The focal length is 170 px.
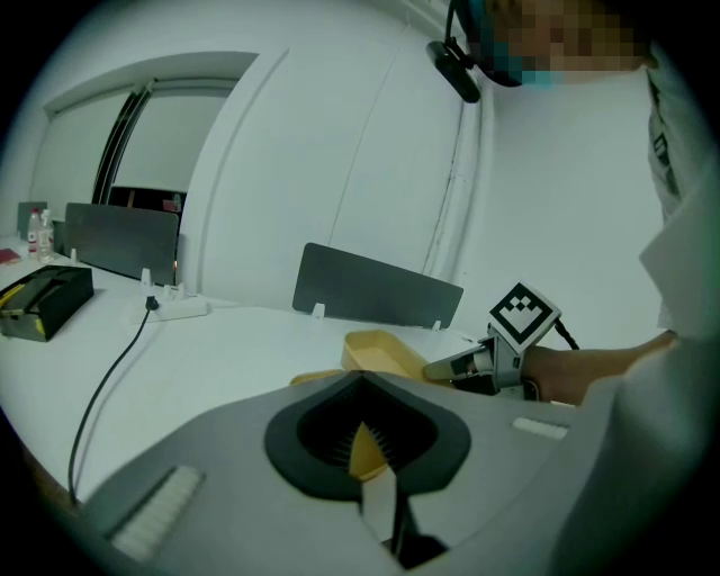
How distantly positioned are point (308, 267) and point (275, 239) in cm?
18.8

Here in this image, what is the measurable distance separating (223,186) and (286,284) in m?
0.43

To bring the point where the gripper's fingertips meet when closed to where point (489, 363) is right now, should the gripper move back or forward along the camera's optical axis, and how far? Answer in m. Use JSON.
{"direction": "forward", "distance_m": 0.050}

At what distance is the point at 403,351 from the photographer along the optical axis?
271 millimetres

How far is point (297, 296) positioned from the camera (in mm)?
547

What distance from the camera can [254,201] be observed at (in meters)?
0.51

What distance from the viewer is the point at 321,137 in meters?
0.52

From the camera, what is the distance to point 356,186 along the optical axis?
0.63m

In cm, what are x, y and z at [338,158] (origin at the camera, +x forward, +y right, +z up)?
(56.8, -8.8, 50.6)

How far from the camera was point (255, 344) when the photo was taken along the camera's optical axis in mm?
350

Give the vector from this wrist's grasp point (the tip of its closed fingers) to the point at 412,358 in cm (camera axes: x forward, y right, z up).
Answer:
(14.7, 7.6, -6.2)

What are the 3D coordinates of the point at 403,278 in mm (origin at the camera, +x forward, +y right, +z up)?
(666, 171, 35)

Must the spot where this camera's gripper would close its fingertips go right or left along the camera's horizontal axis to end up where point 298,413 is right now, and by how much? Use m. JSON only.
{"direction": "left", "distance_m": 0.033}

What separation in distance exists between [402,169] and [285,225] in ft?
1.87

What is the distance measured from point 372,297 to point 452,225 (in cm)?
53.1

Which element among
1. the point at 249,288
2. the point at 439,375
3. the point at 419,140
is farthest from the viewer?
the point at 419,140

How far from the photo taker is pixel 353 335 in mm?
276

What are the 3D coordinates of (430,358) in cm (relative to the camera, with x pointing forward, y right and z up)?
(53.0, 23.7, -24.3)

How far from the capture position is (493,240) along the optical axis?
85.3 cm

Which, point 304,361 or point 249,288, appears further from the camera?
point 249,288

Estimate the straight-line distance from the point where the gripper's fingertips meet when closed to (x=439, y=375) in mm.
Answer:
156

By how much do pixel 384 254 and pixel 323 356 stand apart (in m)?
0.52

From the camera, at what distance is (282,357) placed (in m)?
0.35

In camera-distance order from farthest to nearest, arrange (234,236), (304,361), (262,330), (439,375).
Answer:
(234,236)
(262,330)
(304,361)
(439,375)

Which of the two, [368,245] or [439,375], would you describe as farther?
[368,245]

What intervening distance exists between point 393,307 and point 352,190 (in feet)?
1.66

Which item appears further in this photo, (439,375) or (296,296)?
(296,296)
